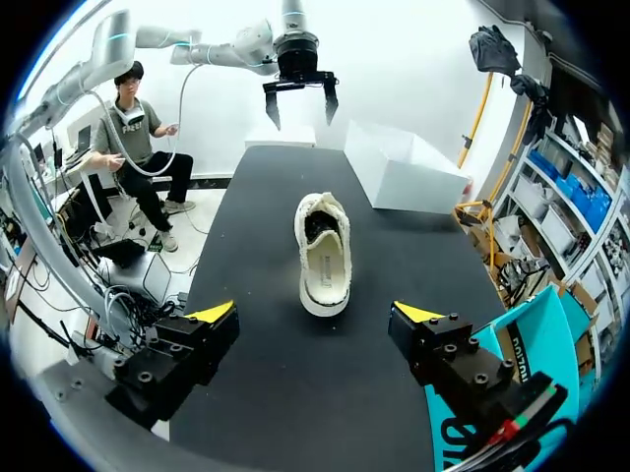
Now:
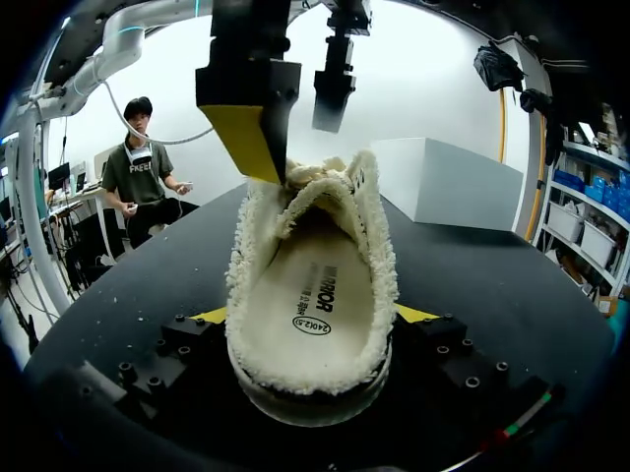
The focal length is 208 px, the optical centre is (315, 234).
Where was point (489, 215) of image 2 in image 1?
[432, 204]
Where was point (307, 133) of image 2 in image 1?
hidden
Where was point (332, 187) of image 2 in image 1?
[331, 232]
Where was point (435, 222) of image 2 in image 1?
[390, 208]
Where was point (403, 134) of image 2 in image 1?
[385, 87]
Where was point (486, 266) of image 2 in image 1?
[410, 249]
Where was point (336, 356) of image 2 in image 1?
[334, 293]
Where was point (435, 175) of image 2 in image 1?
[393, 181]
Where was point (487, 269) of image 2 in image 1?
[409, 251]
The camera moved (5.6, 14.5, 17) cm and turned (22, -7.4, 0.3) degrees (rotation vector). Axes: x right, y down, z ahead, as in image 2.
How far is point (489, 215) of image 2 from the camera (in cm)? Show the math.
Same point in image 1: (432, 204)
Lens distortion: too large to triangulate
Depth ≈ 30.5 cm
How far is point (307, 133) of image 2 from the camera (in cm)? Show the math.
Same point in image 1: hidden, so can't triangulate
Depth ≈ 137.5 cm
